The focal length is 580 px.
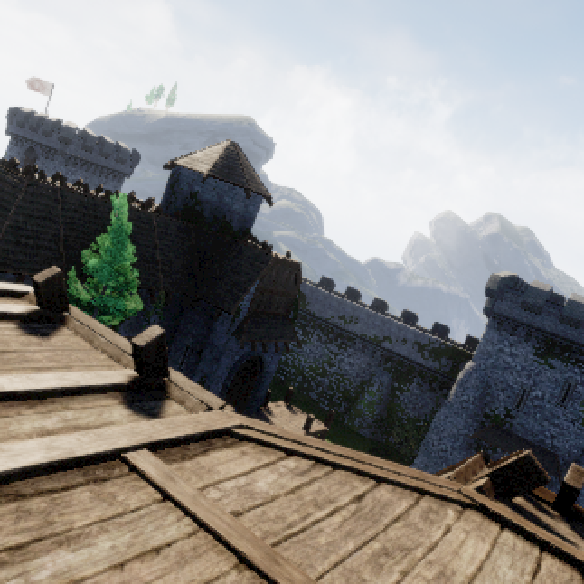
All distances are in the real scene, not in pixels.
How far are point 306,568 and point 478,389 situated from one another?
153ft

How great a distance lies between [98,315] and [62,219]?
4144 millimetres

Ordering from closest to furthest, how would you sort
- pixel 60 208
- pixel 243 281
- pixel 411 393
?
pixel 60 208 < pixel 243 281 < pixel 411 393

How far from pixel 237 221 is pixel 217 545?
93.8ft

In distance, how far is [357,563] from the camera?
372cm

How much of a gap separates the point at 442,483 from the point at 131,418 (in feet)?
9.59

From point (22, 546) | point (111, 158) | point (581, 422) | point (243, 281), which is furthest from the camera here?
point (111, 158)

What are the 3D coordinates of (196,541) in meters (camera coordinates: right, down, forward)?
(-0.54, 1.35, 3.17)

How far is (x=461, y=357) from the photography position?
5134 centimetres

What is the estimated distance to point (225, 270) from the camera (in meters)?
29.3

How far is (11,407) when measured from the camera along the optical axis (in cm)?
364

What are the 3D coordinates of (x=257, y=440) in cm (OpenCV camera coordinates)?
(-32, 121, 484)

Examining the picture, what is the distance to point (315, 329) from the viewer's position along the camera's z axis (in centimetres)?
5779

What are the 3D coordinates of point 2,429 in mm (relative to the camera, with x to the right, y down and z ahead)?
(-1784, 851, 3344)

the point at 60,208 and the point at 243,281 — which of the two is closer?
the point at 60,208

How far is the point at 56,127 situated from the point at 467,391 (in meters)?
45.5

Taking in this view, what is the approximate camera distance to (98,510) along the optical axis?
9.91ft

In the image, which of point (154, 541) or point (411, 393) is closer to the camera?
point (154, 541)

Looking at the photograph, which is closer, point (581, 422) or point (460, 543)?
point (460, 543)

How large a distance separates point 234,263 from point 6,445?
26525 mm

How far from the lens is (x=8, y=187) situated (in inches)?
807

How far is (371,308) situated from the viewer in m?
59.2

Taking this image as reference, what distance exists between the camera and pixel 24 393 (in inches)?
149
